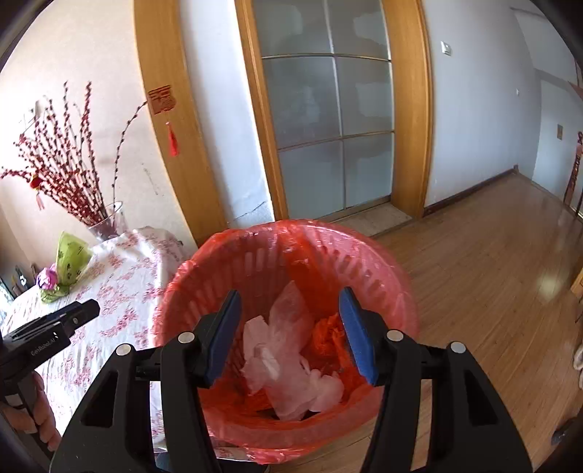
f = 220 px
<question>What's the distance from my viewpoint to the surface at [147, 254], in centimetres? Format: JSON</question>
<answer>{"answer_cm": 33.5}</answer>
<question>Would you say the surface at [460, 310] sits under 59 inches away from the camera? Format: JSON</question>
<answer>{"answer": true}</answer>
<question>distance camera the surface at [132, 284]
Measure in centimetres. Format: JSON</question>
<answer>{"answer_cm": 28.1}</answer>
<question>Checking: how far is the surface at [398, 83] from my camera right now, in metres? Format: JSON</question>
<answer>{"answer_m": 1.037}</answer>
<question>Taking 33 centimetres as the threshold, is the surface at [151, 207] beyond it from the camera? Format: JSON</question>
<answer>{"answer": true}</answer>
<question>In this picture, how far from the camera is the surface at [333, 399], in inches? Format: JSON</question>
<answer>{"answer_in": 9.3}</answer>
